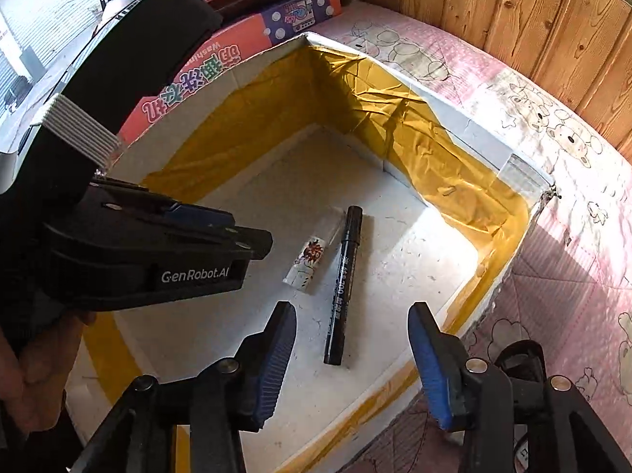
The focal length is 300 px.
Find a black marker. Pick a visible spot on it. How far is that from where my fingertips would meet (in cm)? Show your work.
Where the fingertips would meet: at (353, 314), depth ~ 12.9 cm
Black marker: at (336, 333), depth ~ 22.0 cm
Forward = object depth - fingertip depth = 22.0 - 12.9 = 9.1 cm
Right of the fingertips ~ -1.3 cm
Down from the fingertips ~ 4.1 cm
Straight-line distance = sqrt(forward**2 + right**2 + down**2) = sqrt(9.1**2 + (-1.3)**2 + 4.1**2) = 10.1 cm
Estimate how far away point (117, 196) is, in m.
0.115
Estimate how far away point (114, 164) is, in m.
0.155
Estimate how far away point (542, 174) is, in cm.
14.5
